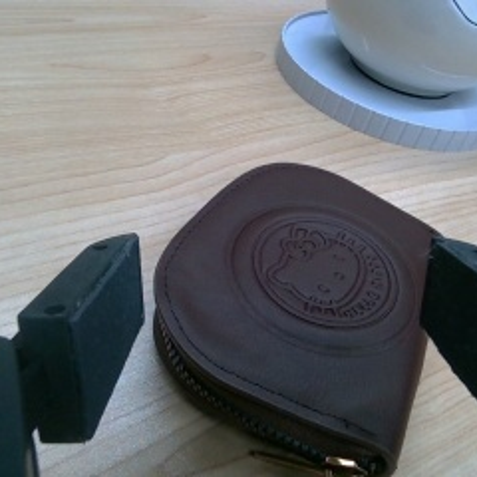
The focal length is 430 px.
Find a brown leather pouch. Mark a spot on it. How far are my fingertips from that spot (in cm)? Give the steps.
Where the fingertips would meet: at (281, 263), depth ≈ 11.2 cm
Brown leather pouch: at (291, 340), depth ≈ 12.3 cm
Ahead = object depth − fingertip depth = 12.3 − 11.2 = 1.1 cm
Right of the fingertips ≈ 0.4 cm
Down from the fingertips ≈ 2.3 cm
Distance = √(ahead² + right² + down²) = √(1.1² + 0.4² + 2.3²) = 2.6 cm
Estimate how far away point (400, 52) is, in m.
0.24
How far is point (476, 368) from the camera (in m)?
0.08
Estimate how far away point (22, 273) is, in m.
0.15
